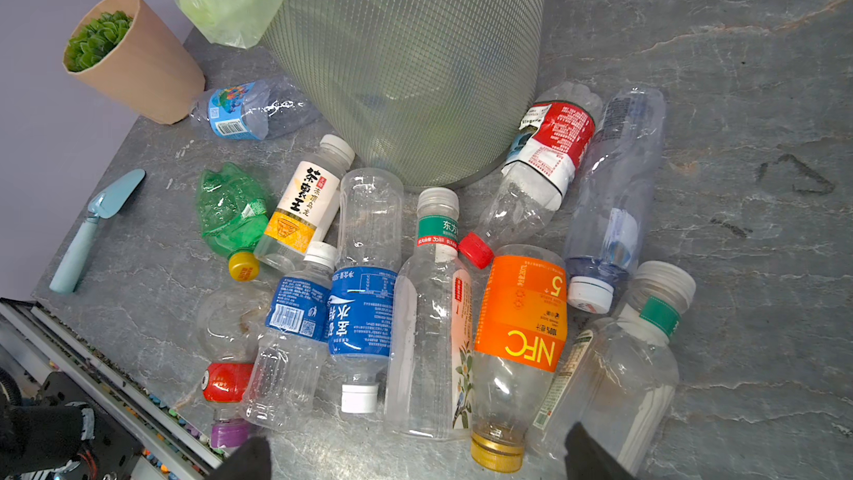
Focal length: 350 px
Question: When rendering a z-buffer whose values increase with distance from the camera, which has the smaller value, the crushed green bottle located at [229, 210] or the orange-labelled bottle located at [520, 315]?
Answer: The orange-labelled bottle

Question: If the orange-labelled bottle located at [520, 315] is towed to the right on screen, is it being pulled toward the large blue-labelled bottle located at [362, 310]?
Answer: No

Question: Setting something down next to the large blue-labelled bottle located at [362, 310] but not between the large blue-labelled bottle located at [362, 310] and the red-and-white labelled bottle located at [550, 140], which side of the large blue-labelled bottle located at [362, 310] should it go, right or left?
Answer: Left

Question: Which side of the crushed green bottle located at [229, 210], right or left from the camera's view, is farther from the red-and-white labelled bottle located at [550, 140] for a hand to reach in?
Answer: Left

